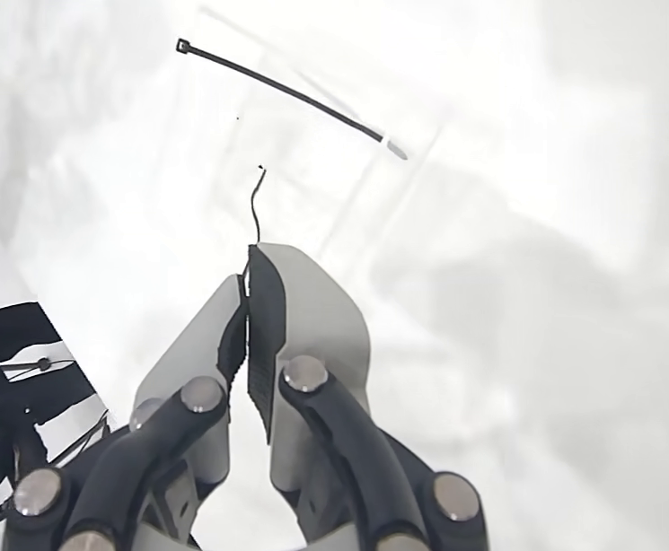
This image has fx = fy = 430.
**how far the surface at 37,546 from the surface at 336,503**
approx. 0.046 m

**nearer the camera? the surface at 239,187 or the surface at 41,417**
the surface at 239,187

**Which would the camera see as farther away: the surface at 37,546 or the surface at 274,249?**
the surface at 274,249

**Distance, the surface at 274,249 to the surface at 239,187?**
approx. 0.108 m

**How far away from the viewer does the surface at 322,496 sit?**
approx. 0.082 m

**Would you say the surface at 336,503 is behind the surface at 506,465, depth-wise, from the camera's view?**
nope

